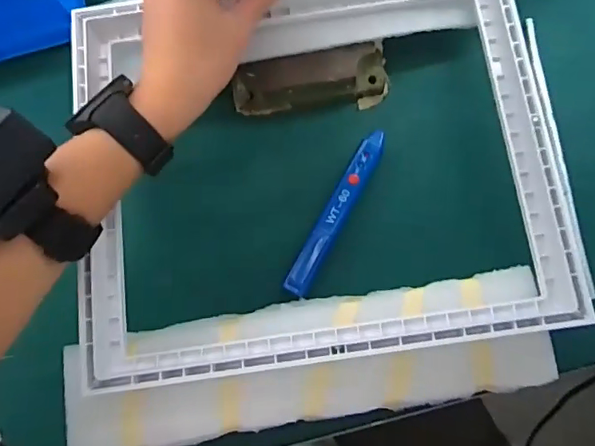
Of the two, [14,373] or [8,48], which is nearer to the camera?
[14,373]

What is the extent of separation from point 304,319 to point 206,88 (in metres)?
0.17

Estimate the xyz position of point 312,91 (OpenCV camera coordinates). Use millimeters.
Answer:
(12, -107, 403)

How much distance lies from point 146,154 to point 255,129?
0.385ft

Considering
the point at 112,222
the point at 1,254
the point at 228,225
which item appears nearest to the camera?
the point at 1,254

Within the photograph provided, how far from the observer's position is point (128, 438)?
356 mm

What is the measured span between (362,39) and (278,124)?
0.10m

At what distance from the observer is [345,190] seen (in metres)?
0.39

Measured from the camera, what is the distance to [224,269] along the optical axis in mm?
404

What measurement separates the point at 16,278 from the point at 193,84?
5.92 inches

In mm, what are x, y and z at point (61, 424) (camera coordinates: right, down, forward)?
(-155, 131, 353)

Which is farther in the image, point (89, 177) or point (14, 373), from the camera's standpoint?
point (14, 373)

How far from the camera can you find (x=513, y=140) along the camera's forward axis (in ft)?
1.17

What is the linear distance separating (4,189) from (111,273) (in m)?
0.12

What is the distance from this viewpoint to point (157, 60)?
1.048 feet

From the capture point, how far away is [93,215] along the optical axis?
31.5 cm

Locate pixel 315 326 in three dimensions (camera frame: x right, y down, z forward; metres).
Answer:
(0.013, 0.070, 0.352)

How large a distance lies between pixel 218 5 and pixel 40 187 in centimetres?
15.6

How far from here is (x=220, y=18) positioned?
32.5cm

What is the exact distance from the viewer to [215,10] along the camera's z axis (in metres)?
0.32

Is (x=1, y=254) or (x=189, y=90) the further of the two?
(x=189, y=90)

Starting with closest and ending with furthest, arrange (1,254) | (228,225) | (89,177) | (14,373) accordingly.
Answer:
(1,254) → (89,177) → (14,373) → (228,225)

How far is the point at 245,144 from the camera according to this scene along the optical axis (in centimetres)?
41.2
